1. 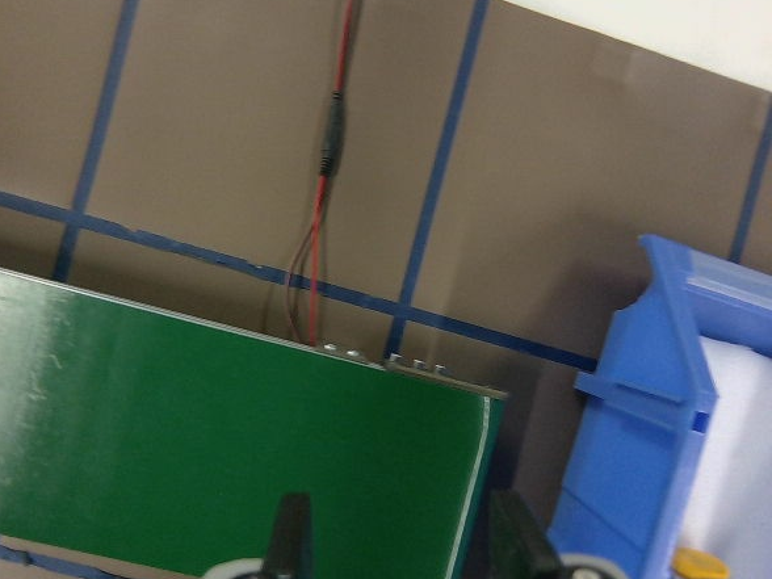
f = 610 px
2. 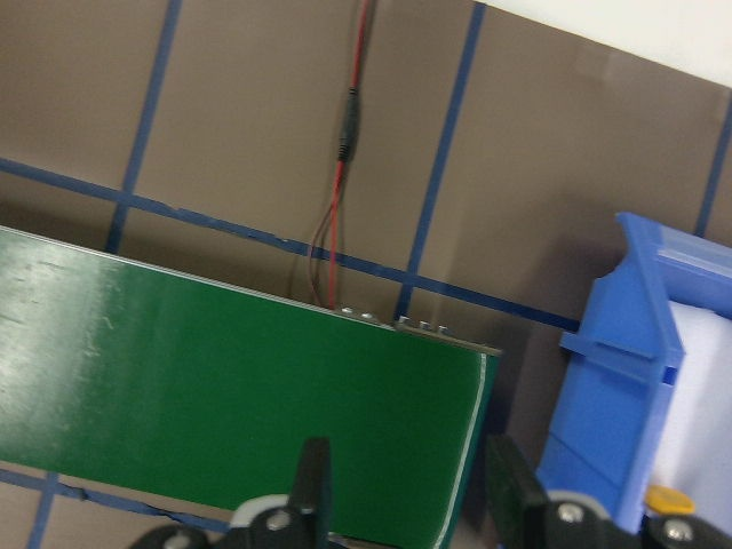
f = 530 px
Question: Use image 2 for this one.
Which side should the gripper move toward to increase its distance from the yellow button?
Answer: left

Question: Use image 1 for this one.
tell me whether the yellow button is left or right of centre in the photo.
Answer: right

